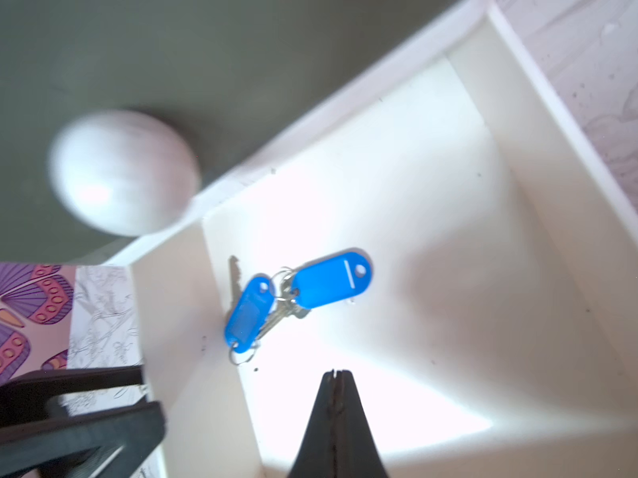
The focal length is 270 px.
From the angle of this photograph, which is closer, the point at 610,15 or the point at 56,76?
the point at 56,76

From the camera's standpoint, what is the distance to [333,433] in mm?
67

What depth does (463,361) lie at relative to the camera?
12.0 cm

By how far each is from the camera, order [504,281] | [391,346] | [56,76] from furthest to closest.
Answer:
1. [391,346]
2. [504,281]
3. [56,76]

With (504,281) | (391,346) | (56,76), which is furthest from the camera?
(391,346)

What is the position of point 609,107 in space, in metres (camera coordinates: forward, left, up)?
(0.154, -0.182, 0.077)

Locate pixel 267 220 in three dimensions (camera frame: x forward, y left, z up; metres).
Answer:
(0.173, 0.032, 0.011)

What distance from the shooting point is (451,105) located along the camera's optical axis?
0.127 m

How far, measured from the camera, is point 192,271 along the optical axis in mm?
178

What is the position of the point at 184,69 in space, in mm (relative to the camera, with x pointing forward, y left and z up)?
(61, 29, 35)

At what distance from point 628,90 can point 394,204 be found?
16.7 centimetres

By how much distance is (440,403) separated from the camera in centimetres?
12.4

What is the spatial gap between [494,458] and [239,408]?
0.453 ft

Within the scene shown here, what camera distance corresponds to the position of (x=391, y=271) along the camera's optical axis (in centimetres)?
13.5

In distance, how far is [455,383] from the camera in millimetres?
121

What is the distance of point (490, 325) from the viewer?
115mm

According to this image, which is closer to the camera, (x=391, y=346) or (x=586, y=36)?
(x=391, y=346)

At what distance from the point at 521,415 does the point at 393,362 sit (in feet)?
0.184

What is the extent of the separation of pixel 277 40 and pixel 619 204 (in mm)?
99

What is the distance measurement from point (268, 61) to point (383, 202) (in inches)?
3.54

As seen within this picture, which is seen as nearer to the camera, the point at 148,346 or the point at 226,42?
the point at 226,42

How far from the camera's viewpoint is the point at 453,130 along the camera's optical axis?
0.412 feet

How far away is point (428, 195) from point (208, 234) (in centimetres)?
14.9
